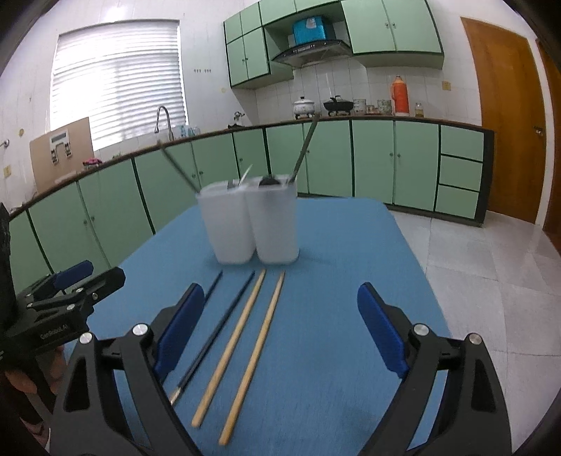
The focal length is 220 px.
<question>i need the depth for pixel <138, 181></question>
<answer>4 ft</answer>
<question>i need the depth for pixel <107, 214></question>
<answer>4 ft</answer>
<question>i need the depth for pixel <440, 208></question>
<answer>4 ft</answer>
<question>i need the depth for pixel <255, 105></question>
<answer>8 ft</answer>
<question>i need the depth for pixel <222, 115></question>
<answer>7 ft</answer>
<question>i need the depth for pixel <229, 290></question>
<answer>1 ft</answer>
<question>Tell me the distance from the viewpoint to pixel <359, 176>.</question>
<answer>6 ft</answer>
